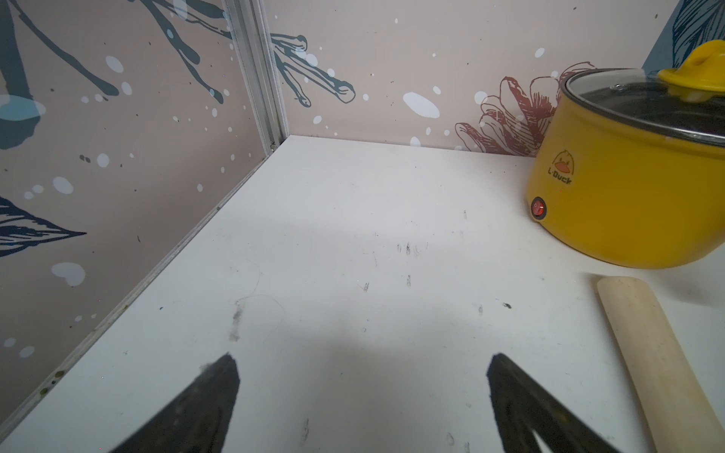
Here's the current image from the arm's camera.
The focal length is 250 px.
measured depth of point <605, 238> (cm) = 22.9
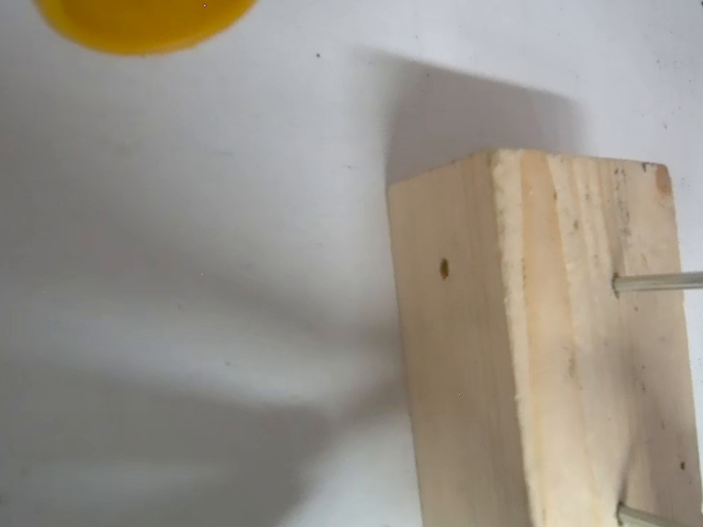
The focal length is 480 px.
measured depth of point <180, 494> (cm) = 10.0
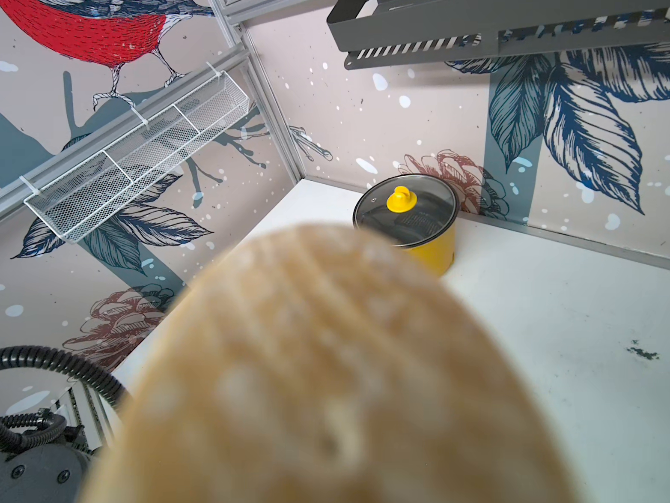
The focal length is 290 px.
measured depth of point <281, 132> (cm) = 83.9
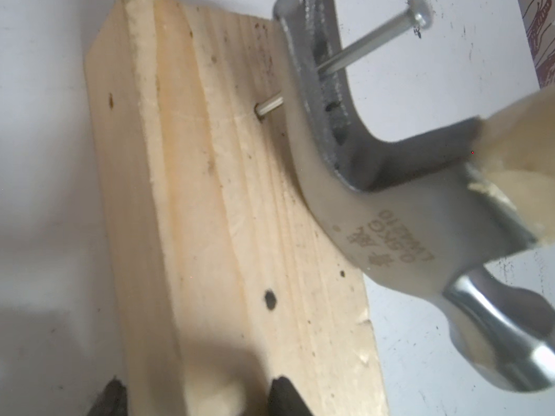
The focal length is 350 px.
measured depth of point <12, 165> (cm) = 9.0
